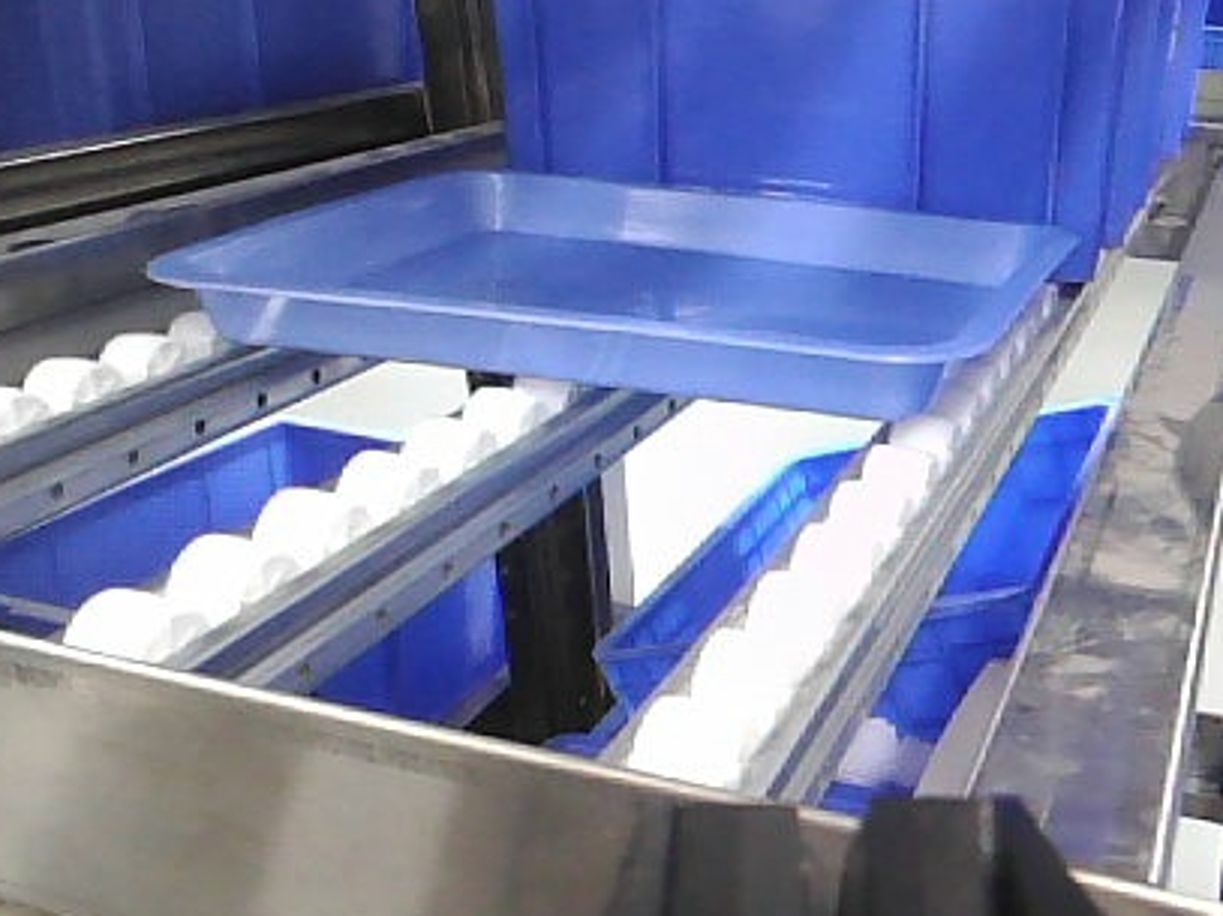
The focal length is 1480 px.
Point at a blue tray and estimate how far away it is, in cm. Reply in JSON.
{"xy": [617, 283], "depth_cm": 68.0}
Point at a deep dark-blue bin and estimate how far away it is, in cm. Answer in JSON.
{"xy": [824, 52], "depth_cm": 74.8}
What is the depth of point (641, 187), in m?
0.76
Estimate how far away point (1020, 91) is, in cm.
72.2
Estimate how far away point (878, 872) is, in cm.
10.2
